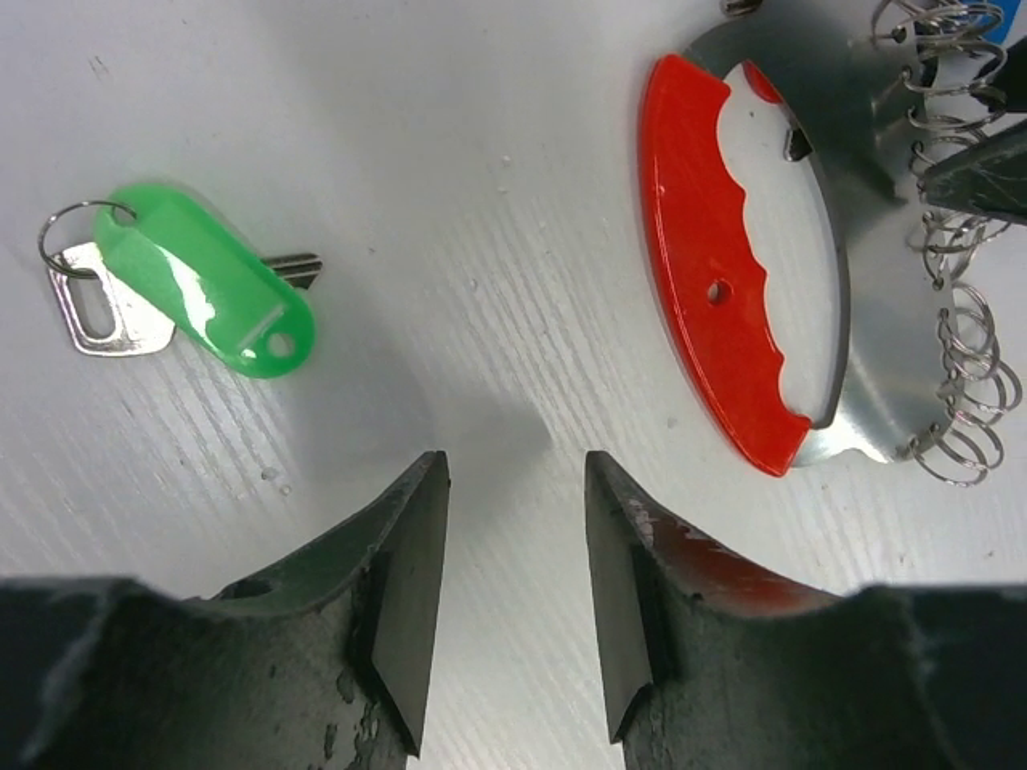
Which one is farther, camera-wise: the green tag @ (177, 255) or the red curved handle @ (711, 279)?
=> the red curved handle
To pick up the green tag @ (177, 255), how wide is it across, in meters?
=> 0.022 m
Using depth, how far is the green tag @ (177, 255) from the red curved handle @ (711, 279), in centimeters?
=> 12.6 cm
